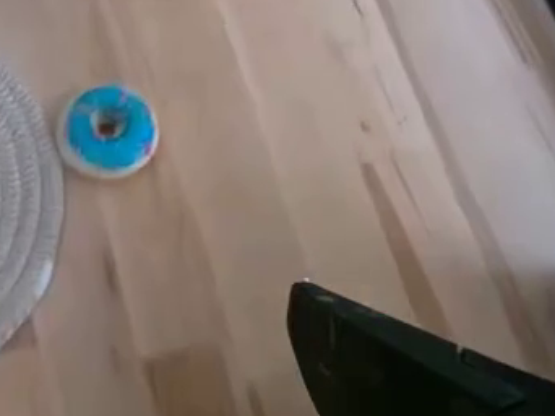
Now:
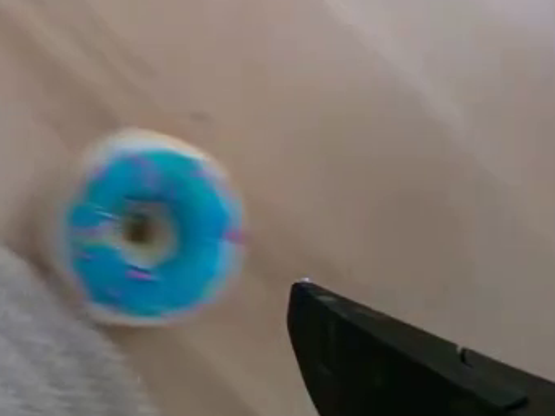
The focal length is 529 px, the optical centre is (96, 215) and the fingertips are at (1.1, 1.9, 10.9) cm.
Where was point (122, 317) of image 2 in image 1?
[75, 158]
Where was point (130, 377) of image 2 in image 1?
[61, 192]
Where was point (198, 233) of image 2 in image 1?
[132, 135]
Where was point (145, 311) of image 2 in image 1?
[88, 158]
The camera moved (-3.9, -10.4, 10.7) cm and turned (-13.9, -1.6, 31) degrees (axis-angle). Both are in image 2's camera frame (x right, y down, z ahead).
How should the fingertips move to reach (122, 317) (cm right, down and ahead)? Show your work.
Same point in image 1: (75, 158)
Lens distortion: small
Without the rotation = (75, 158) rotated by (13.9, 1.6, -31) degrees = (25, 45)
Parallax in y = 45 - 317 = -272 px
Pixels from centre = 45 - 215 = -170 px
Depth = (focal length * move down - pixels from centre * move ahead) / parallax = (529 * (-10.4) - (-170) * 10.7) / (-272) = (-5501.6 - (-1819)) / (-272) = -3682.6 / (-272) = 13.5 cm
Right of the camera = (x - centre x) * depth / focal length = (122 - 96) * 13.5 / 529 = 0.7 cm
Down from the camera = (y - centre y) * depth / focal length = (317 - 215) * 13.5 / 529 = 2.6 cm
Offset = (right, down, depth) - fingertips = (0.7, 2.6, 13.5) - (1.1, 1.9, 10.9) = (-0.4, 0.7, 2.6) cm
Between the fingers? no
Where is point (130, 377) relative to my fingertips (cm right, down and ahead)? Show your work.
Same point in image 1: (61, 192)
Lens distortion: small
Without the rotation = (61, 192) rotated by (13.9, 1.6, -31) degrees = (32, 85)
Parallax in y = 85 - 377 = -292 px
Pixels from centre = 85 - 215 = -130 px
Depth = (focal length * move down - pixels from centre * move ahead) / parallax = (529 * (-10.4) - (-130) * 10.7) / (-292) = (-5501.6 - (-1391)) / (-292) = -4110.6 / (-292) = 14.1 cm
Right of the camera = (x - centre x) * depth / focal length = (130 - 96) * 14.1 / 529 = 0.9 cm
Down from the camera = (y - centre y) * depth / focal length = (377 - 215) * 14.1 / 529 = 4.3 cm
Offset = (right, down, depth) - fingertips = (0.9, 4.3, 14.1) - (1.1, 1.9, 10.9) = (-0.2, 2.4, 3.2) cm
Between the fingers? no
